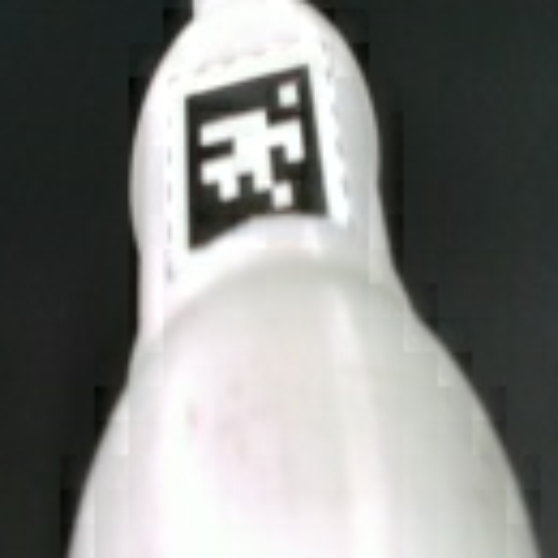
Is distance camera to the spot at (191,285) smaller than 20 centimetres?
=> Yes.
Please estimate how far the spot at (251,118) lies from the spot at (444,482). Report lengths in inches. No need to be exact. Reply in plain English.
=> In the real scene, the spot at (251,118) and the spot at (444,482) are separated by 2 inches, point to point.
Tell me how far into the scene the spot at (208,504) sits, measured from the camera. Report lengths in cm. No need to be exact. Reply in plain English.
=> Measured from the camera, the spot at (208,504) is 6 centimetres away.
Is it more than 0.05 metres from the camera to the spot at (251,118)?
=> Yes.
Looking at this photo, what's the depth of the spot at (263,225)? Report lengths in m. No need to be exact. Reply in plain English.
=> From the viewpoint of this photo, the spot at (263,225) is 0.09 metres away.
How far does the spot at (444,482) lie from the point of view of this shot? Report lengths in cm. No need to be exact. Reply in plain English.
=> The depth of the spot at (444,482) is 7 centimetres.
